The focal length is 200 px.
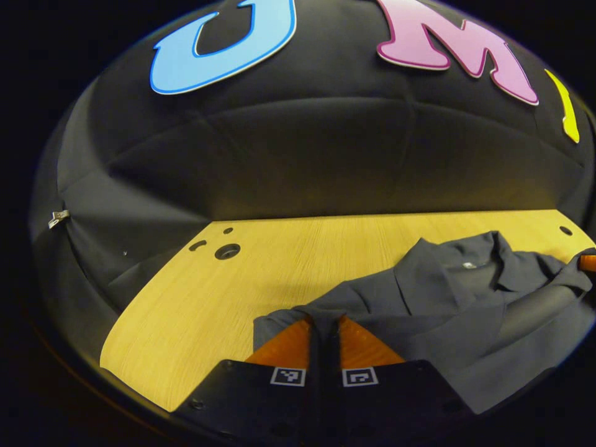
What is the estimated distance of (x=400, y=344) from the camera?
137 mm

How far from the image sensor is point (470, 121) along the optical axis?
7.36 inches

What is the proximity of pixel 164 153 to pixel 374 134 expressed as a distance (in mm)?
409

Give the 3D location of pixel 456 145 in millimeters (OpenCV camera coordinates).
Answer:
(258, -154, 230)

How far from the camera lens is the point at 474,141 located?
210 millimetres

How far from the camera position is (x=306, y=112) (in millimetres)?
254

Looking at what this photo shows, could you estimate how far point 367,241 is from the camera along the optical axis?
1.036 ft

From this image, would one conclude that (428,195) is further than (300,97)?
Yes

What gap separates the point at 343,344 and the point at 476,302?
0.192 m

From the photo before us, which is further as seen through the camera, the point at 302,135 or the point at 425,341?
the point at 302,135

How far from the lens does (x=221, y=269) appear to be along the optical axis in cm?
31.4

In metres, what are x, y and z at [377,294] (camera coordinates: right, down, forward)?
(0.093, 0.098, 0.211)

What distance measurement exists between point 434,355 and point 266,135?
39.6 cm

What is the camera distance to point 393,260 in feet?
0.869

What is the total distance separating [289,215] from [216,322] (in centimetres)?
28.8

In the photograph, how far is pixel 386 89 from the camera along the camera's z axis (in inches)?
7.90

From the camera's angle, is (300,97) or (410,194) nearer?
(300,97)

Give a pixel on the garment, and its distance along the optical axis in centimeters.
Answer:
[457, 310], 14.7 centimeters

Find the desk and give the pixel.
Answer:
[208,298]
